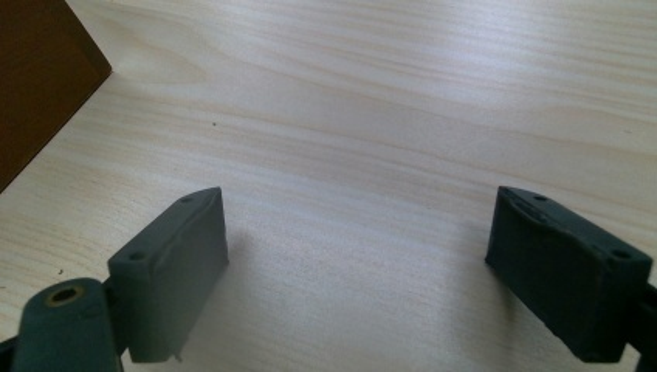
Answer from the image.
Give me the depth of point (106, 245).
10.4 centimetres.
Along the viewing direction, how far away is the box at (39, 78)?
11.3 centimetres.
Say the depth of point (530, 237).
7.3 centimetres.
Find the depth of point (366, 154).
12.1 centimetres.
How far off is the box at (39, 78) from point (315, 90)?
9.5 centimetres.
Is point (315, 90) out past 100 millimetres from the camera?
Yes.
